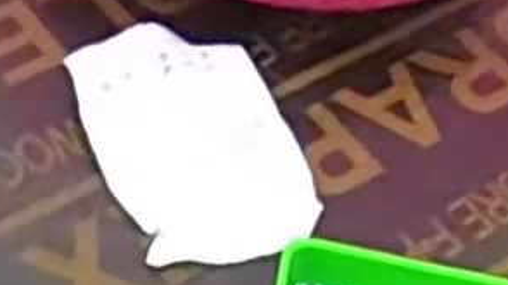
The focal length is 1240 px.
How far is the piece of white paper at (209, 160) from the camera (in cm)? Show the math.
Endpoints: (133, 26), (250, 261)
Actual size ≈ 8.6 cm
Apparent size = √((250 - 133)² + (261 - 26)²) = 263 px
Distance from the camera = focal length · actual size / apparent size = 1240 · 8.6 / 263 = 40.5 cm
